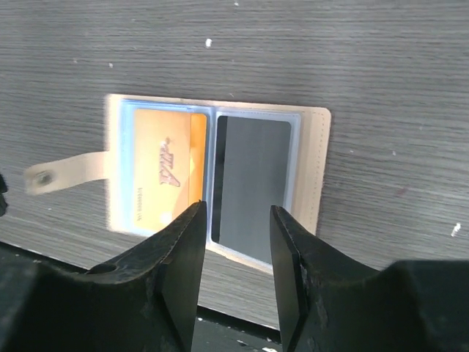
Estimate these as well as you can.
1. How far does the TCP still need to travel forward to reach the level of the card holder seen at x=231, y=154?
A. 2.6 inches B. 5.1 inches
A. 2.6 inches
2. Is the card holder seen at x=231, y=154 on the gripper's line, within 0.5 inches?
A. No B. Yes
A. No
